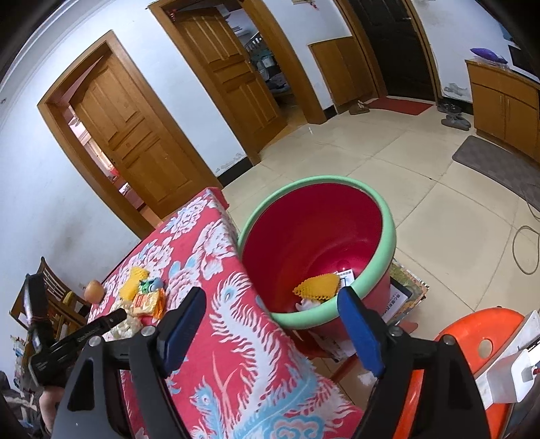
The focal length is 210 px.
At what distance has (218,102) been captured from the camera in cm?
149.6

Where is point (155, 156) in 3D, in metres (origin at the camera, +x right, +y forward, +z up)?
(-1.160, 1.739, 0.785)

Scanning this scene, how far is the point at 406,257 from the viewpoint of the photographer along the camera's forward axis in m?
0.682

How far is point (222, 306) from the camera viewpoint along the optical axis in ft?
0.750

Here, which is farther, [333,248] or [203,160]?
[203,160]

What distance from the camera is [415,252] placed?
673 millimetres

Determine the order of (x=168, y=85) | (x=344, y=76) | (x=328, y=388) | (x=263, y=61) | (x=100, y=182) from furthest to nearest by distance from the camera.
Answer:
(x=263, y=61)
(x=344, y=76)
(x=100, y=182)
(x=168, y=85)
(x=328, y=388)

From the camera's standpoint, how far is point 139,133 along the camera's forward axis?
5.090 feet

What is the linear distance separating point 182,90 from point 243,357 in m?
1.881

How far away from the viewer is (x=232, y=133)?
169.4cm

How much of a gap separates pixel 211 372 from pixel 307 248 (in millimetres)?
322

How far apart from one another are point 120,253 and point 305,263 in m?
2.090

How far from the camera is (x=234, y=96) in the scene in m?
1.785

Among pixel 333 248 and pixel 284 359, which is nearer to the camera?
pixel 284 359

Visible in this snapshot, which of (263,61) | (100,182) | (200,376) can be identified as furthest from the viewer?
(263,61)

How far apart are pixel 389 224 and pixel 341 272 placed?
270 millimetres

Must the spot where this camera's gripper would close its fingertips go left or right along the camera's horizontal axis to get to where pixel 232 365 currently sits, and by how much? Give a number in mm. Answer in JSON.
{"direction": "left", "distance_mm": 39}

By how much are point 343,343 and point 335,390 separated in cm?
26.0

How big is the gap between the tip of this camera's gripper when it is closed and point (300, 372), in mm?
86

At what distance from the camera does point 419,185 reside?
0.858 meters

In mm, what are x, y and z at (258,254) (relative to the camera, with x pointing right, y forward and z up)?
(-22, 372, -35)

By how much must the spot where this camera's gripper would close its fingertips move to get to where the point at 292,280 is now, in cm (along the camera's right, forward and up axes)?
(4.7, 31.9, -6.5)

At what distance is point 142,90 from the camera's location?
3.776 feet

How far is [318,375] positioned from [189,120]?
1.870 m

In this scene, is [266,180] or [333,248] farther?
[266,180]

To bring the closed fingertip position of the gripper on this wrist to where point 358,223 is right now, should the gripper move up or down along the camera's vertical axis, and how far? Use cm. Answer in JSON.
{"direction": "up", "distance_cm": 5.8}

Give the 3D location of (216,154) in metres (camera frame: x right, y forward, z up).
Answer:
(-0.489, 1.741, 0.726)
